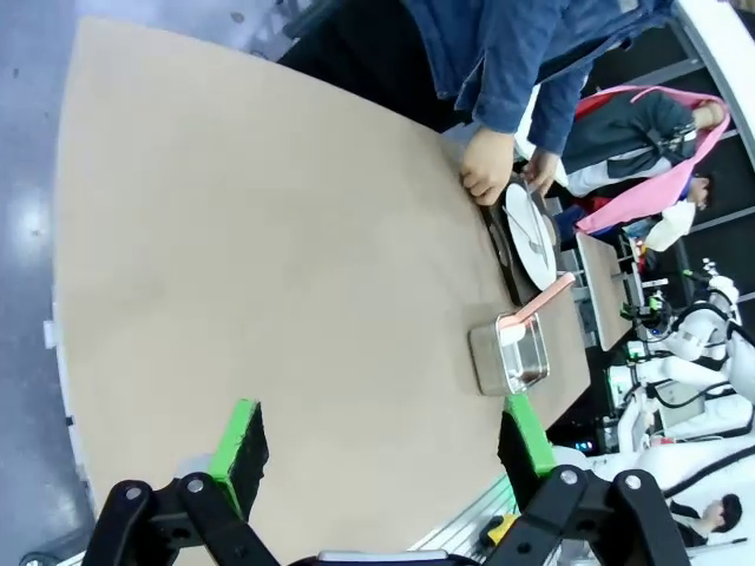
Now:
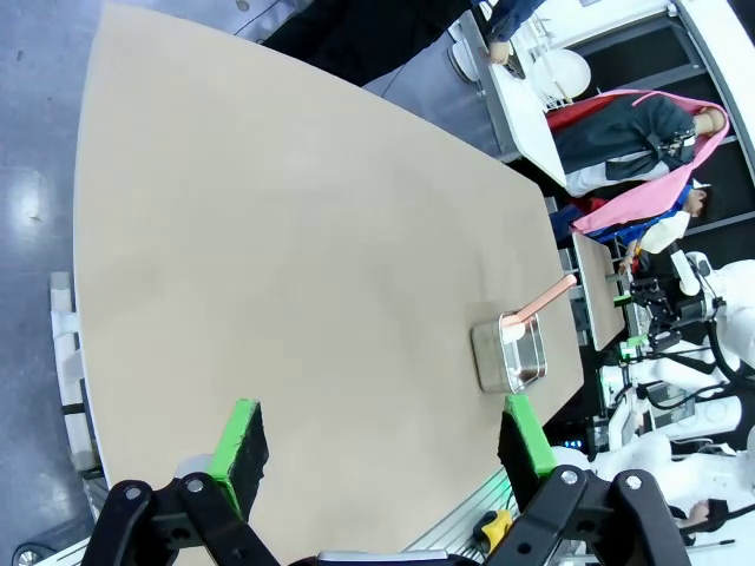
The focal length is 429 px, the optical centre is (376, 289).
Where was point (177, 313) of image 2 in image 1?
[162, 319]
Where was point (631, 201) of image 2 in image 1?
[634, 198]
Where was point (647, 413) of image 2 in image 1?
[656, 412]
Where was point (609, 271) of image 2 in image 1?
[615, 271]
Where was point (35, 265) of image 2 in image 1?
[37, 279]
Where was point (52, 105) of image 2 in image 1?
[50, 120]
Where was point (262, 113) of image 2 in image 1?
[247, 120]
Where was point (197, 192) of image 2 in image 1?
[182, 200]
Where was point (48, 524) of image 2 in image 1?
[54, 533]
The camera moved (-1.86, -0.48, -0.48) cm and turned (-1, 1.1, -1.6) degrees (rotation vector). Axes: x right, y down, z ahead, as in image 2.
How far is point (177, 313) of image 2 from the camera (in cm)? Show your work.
Match in image 1: (162, 319)
Lens distortion: too large to triangulate
Estimated depth ≈ 30.6 cm
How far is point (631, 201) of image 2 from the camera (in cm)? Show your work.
Match in image 1: (634, 198)
Lens distortion: too large to triangulate
Estimated depth ≈ 177.7 cm
